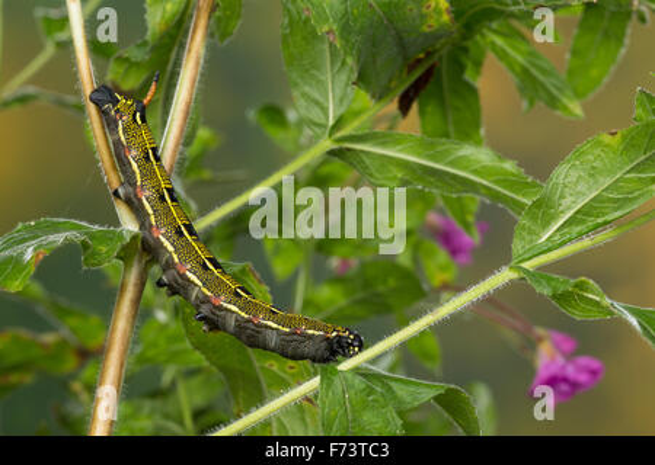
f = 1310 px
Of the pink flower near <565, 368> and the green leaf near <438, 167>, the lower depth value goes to the green leaf.
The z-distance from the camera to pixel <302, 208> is 29.4 cm.
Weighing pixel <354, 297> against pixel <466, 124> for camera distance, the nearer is pixel <466, 124>.
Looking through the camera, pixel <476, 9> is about 23.1 cm away.
